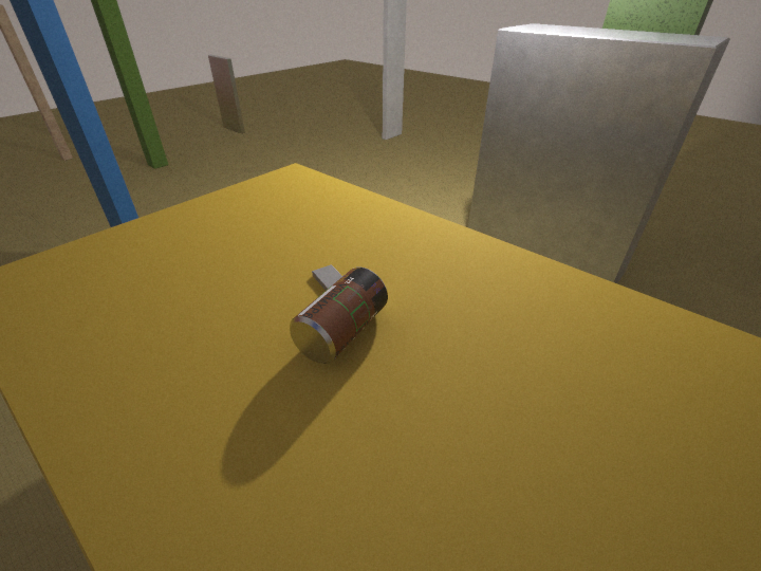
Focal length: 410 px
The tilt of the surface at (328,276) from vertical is 90°.
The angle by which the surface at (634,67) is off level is 90°.
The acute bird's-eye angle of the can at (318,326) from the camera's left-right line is 58°.
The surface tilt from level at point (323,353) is 90°.
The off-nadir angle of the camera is 53°.
